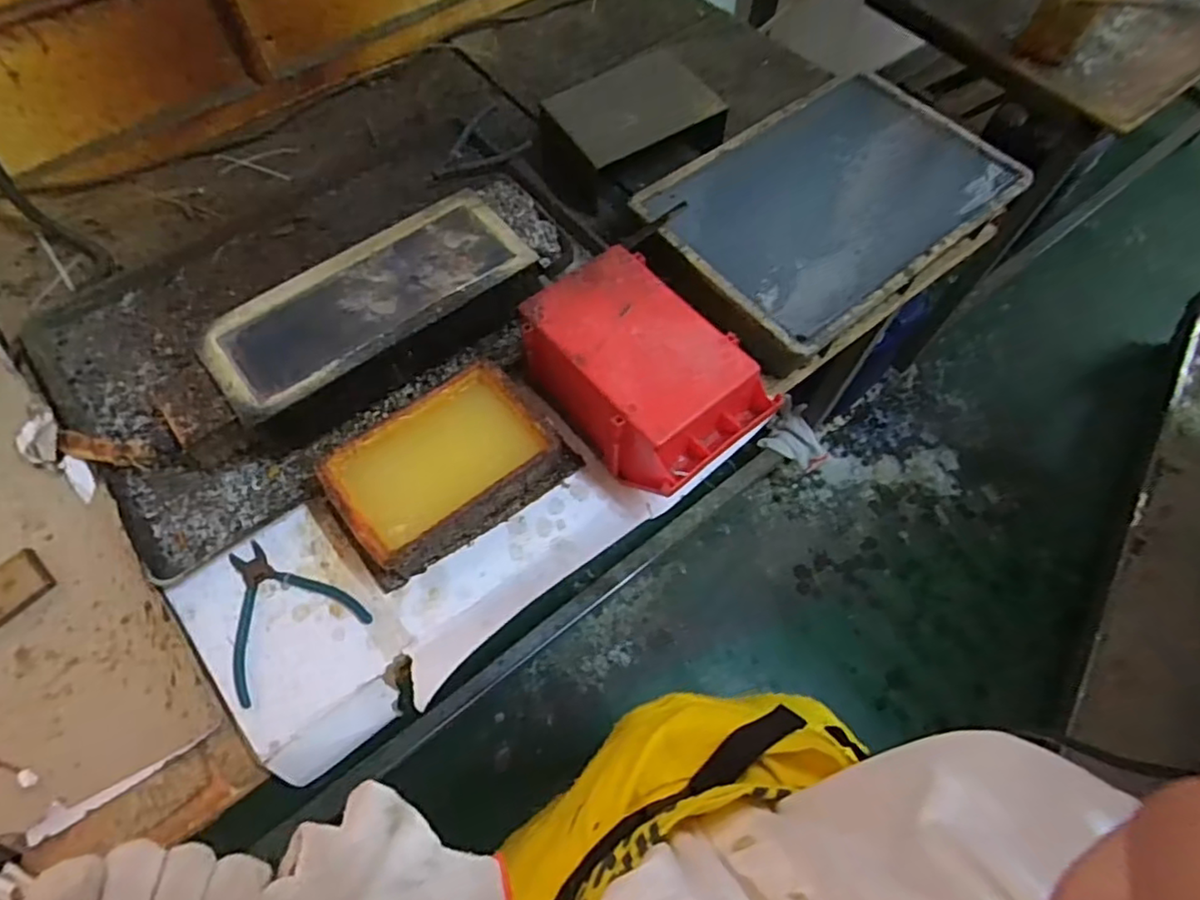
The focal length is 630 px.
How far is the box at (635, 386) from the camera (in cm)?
64.4
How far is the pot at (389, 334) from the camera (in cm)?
70.4
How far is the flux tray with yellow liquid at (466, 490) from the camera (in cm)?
63.3
